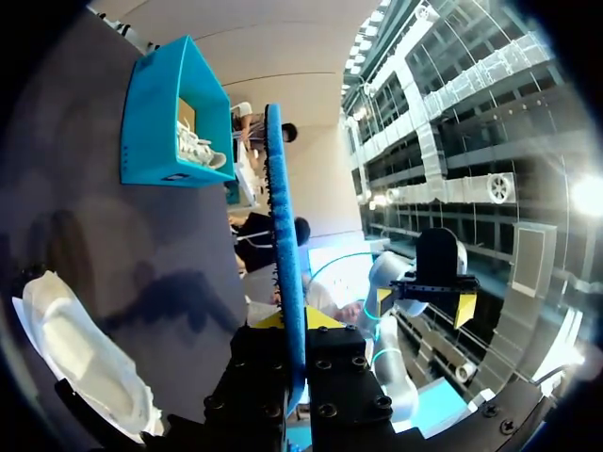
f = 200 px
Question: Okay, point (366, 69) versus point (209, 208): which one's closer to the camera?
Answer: point (209, 208)

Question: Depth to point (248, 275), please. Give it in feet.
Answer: 6.6

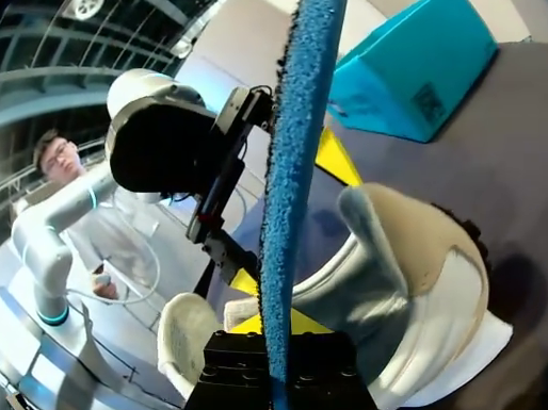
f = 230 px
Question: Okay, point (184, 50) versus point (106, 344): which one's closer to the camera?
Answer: point (106, 344)

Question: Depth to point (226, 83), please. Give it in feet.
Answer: 5.3

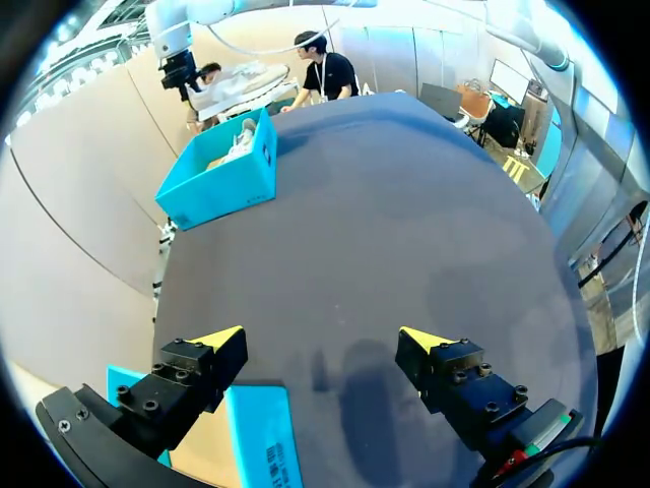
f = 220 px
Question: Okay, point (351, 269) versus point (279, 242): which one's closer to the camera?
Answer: point (351, 269)

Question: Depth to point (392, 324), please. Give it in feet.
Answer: 1.0

